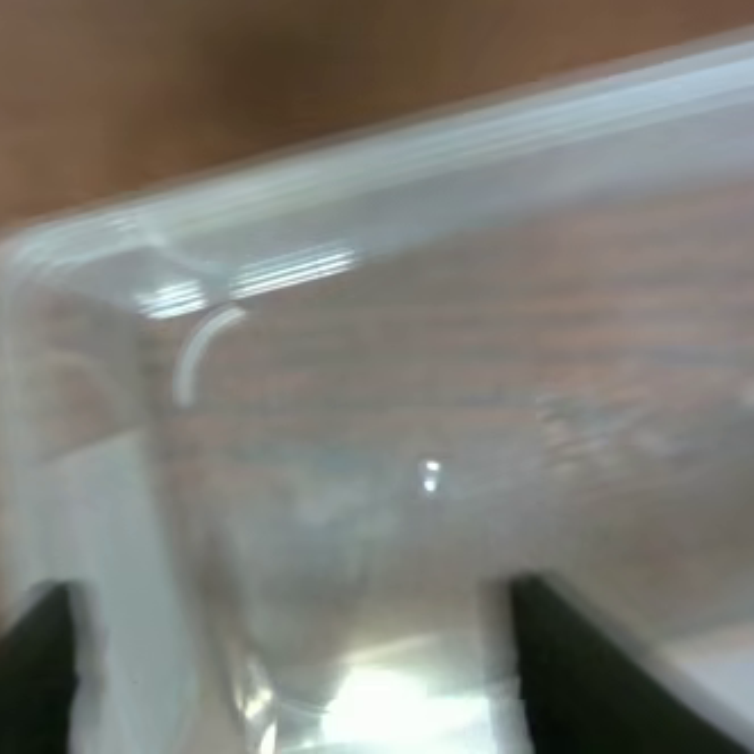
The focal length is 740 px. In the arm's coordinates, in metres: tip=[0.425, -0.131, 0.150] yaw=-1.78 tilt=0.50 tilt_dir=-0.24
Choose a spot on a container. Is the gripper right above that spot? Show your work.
Container: at (598, 332)
Going straight down, the gripper lands at: (311, 462)
Gap right in the picture: about 0.101 m
Gap up in the picture: about 0.047 m
Picture right, in the arm's axes = (cos(yaw), sin(yaw)) = (cos(-1.78), sin(-1.78)) = (-0.208, -0.978)
Picture up, in the arm's axes = (-sin(yaw), cos(yaw)) = (0.978, -0.208)
Move = gap right * picture right + gap up * picture up = 0.101 * (-0.208, -0.978) + 0.047 * (0.978, -0.208) = (0.025, -0.109) m
New position = tip + move = (0.425, -0.131) + (0.025, -0.109) = (0.450, -0.240) m
Length of the move = sqrt(0.025^2 + (-0.109)^2) = 0.112 m
Lined up (within 0.02 m)? 0.112 >= 0.02, so no
